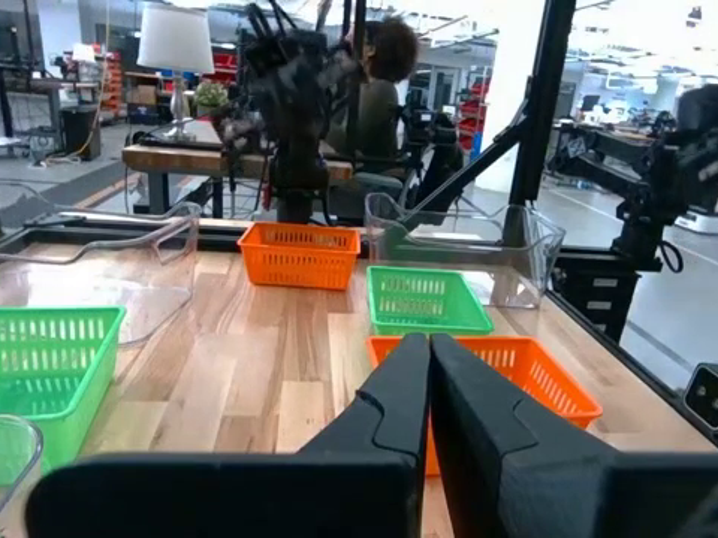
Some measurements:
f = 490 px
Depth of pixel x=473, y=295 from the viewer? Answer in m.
about 0.533m
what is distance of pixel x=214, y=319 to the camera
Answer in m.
about 0.536m
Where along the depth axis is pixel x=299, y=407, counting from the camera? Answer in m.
about 0.405m
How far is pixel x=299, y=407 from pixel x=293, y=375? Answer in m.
about 0.047m
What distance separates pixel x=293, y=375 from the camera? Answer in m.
about 0.447m
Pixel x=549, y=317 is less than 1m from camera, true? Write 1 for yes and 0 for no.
1
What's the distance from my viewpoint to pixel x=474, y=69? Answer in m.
about 3.970m
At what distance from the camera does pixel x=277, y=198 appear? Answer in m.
about 0.743m
